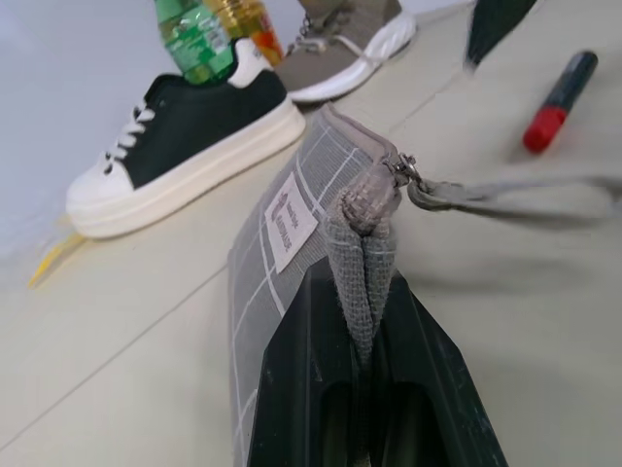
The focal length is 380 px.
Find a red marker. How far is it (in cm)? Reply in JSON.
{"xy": [551, 116], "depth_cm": 23.5}
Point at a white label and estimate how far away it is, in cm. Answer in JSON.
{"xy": [290, 221], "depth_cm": 13.6}
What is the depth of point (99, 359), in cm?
23.8
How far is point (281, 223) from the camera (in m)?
0.142
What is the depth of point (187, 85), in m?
0.373
